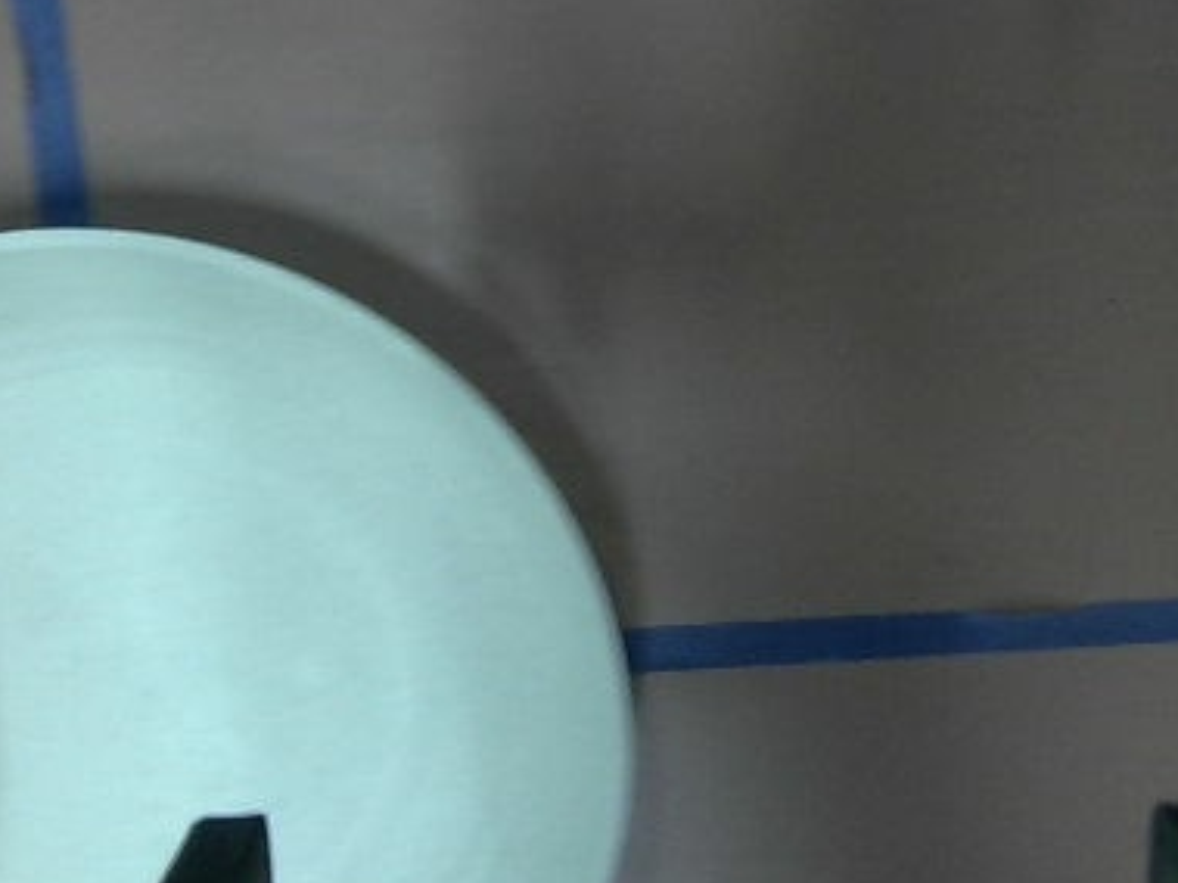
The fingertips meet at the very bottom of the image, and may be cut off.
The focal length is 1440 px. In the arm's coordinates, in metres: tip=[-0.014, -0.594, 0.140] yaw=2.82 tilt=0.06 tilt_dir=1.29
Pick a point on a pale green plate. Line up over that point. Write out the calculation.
Pale green plate: pixel (275, 570)
Going straight down, the gripper lands at: (647, 491)
Offset right in the image: about -0.077 m
Offset up in the image: about -0.014 m
Image right, in the arm's axes = (cos(yaw), sin(yaw)) = (cos(2.82), sin(2.82)) = (-0.949, 0.316)
Image up, in the arm's axes = (-sin(yaw), cos(yaw)) = (-0.316, -0.949)
Move = offset right * image right + offset up * image up = -0.077 * (-0.949, 0.316) + (-0.014) * (-0.316, -0.949) = (0.077, -0.011) m
Target = tip + move = (-0.014, -0.594) + (0.077, -0.011) = (0.063, -0.605) m
Distance to move = sqrt(0.077^2 + (-0.011)^2) = 0.078 m
Lined up before moving (within 0.02 m)? 0.078 >= 0.02, so no
